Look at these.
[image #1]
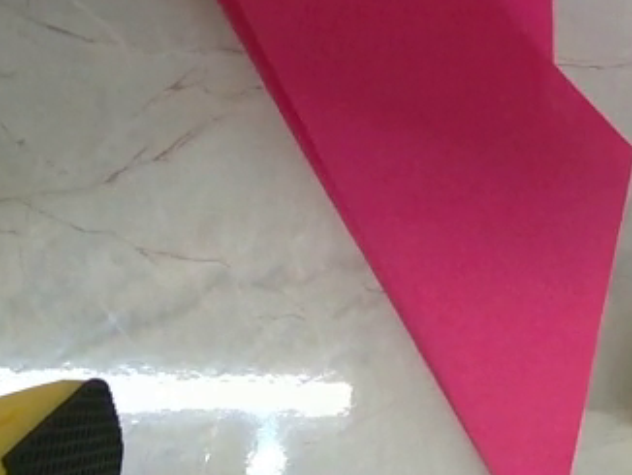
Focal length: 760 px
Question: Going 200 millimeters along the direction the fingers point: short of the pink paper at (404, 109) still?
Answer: nope

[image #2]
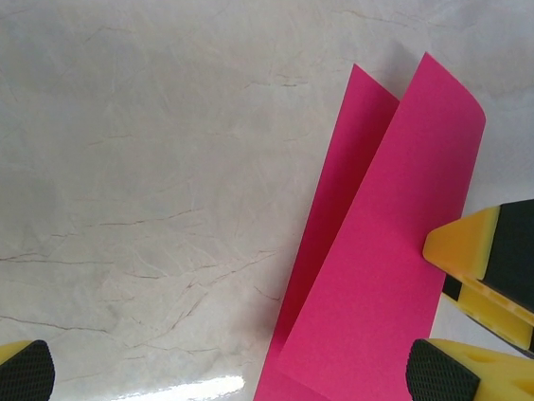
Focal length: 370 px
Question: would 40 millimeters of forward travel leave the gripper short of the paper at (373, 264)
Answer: yep

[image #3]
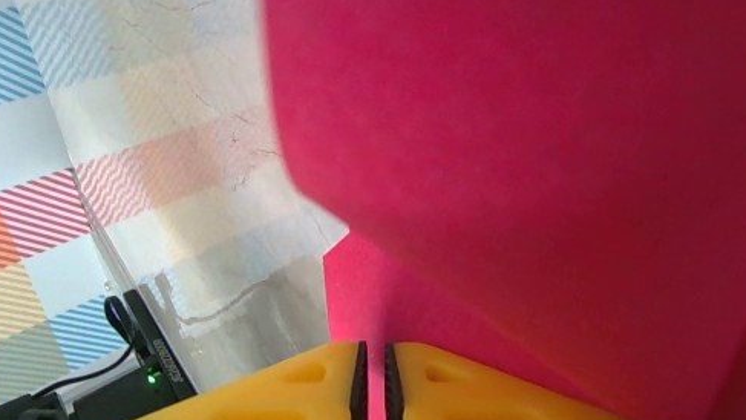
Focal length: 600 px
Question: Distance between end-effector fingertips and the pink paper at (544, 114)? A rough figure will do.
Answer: 54 millimeters

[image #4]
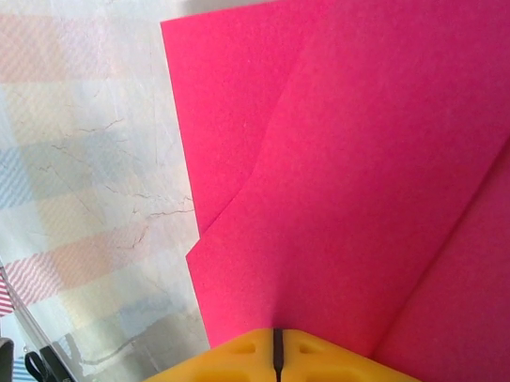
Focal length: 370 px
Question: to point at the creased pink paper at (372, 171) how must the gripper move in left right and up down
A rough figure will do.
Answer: 15 millimeters right; 51 millimeters up

